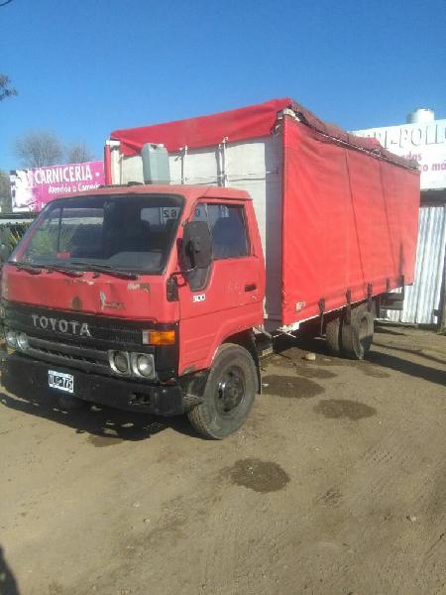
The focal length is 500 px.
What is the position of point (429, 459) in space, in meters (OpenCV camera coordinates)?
(1.77, 1.39, 4.24)

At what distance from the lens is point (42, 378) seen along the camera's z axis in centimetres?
411

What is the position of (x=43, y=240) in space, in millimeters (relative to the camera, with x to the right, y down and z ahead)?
(-1637, -519, 4512)

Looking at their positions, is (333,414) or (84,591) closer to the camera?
(84,591)

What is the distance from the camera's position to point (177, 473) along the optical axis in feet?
12.9

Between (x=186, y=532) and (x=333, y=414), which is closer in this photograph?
(x=186, y=532)

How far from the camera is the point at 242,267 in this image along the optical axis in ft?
14.5

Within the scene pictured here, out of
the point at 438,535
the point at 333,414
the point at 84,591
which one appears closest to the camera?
the point at 84,591

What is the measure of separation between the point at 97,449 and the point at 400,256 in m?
6.11

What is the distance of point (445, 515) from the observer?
339 centimetres

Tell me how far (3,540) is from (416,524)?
2652 mm

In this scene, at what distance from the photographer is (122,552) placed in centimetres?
298

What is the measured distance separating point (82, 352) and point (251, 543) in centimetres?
187

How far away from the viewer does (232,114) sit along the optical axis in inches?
200

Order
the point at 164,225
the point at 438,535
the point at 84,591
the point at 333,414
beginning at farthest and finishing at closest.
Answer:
the point at 333,414, the point at 164,225, the point at 438,535, the point at 84,591

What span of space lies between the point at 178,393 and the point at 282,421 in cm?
170

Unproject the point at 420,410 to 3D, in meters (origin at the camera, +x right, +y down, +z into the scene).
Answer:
(2.16, 1.23, 5.42)

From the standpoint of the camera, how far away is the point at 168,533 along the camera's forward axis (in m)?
3.17

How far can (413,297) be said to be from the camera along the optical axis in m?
10.7

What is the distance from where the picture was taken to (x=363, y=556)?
296 centimetres

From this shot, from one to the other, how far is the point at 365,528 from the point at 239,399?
170cm

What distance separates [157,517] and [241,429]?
5.16 ft
